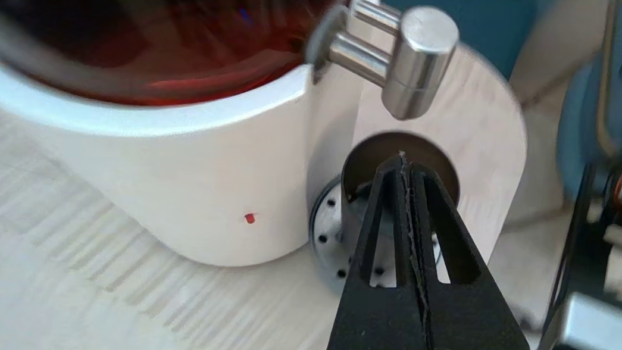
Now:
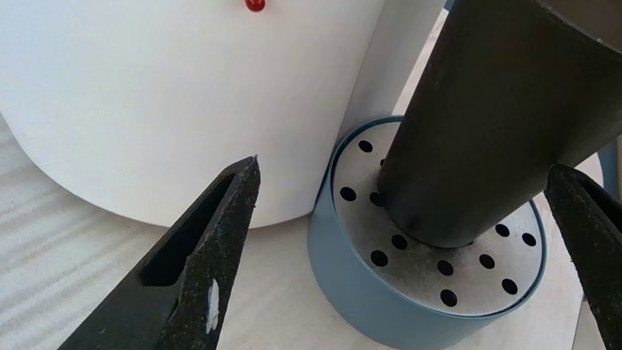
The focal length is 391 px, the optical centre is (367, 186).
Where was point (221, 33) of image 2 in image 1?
[241, 225]
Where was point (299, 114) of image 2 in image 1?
[284, 226]
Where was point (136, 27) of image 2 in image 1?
[209, 229]
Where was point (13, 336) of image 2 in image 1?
[183, 328]
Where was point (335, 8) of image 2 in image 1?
[285, 203]
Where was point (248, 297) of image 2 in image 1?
[284, 292]
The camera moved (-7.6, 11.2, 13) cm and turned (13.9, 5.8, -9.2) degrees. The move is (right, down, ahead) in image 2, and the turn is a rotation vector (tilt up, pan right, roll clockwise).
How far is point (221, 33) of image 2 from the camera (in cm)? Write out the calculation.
Match in image 1: (241, 225)
Lens distortion: small
With the camera's turn undone = (241, 225) rotated by (-13.9, -5.8, 9.2) degrees = (175, 302)
Disparity in y = 302 − 33 = 269 px
Pixels from centre = 302 − 186 = 116 px
Depth = (focal length × move down − pixels from centre × move ahead) ÷ disparity = (391 × 11.2 − 116 × 13) ÷ 269 = (4379.2 − 1508) ÷ 269 = 2871.2 ÷ 269 = 10.7 cm
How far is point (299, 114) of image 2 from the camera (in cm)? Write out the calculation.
Match in image 1: (284, 226)
Lens distortion: small
With the camera's turn undone = (284, 226) rotated by (-13.9, -5.8, 9.2) degrees = (222, 310)
Disparity in y = 310 − 114 = 196 px
Pixels from centre = 310 − 186 = 124 px
Depth = (focal length × move down − pixels from centre × move ahead) ÷ disparity = (391 × 11.2 − 124 × 13) ÷ 196 = (4379.2 − 1612) ÷ 196 = 2767.2 ÷ 196 = 14.1 cm
